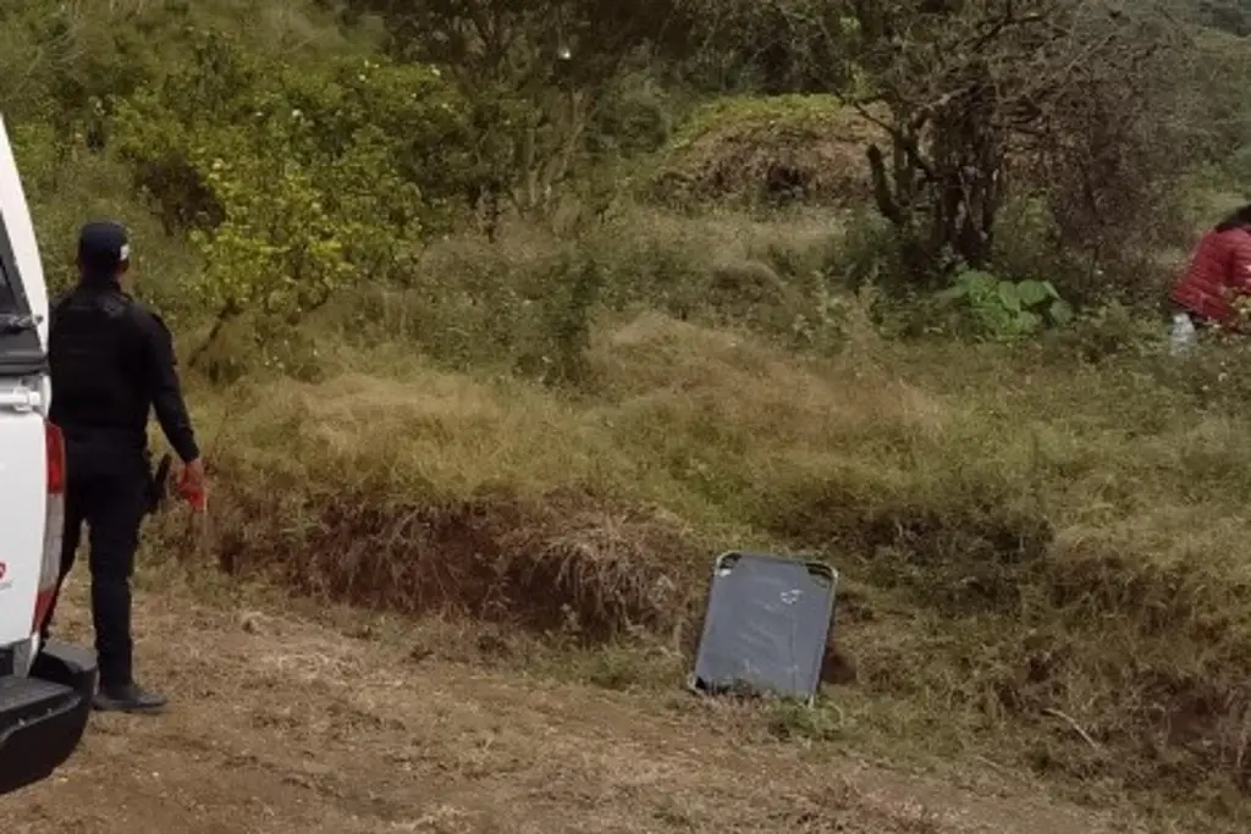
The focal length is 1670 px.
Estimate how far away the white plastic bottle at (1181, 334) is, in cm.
849.2
